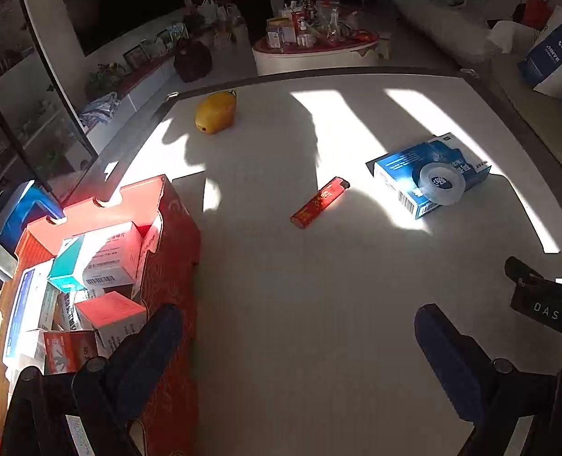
How far off is the medicine boxes @ x=98, y=260 from the surface at x=439, y=62?
244.1cm

how far is it the surface at x=176, y=121 to the surface at x=230, y=424
50.6cm

What's the front-to-back distance from the medicine boxes @ x=98, y=260 to the surface at x=176, y=121, relative to the camera?
26.0cm

Depth of the surface at x=461, y=11 from the viewer?
146.3cm

What depth would a depth sensor at the camera report for the surface at x=98, y=256?
23.5cm

